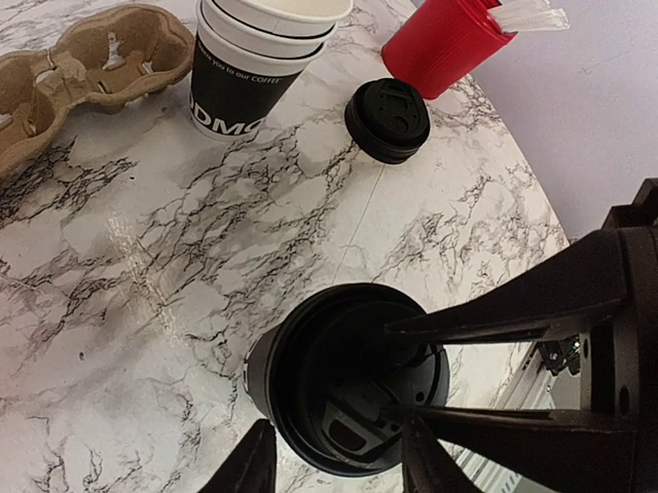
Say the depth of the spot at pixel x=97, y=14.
19.0 centimetres
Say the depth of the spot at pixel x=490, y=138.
48.8 centimetres
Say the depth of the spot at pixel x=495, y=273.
39.3 centimetres
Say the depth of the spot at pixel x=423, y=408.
10.5 centimetres
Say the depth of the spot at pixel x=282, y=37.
16.0 centimetres
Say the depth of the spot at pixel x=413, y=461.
7.7 centimetres
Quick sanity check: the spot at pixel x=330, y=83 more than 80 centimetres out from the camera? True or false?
false
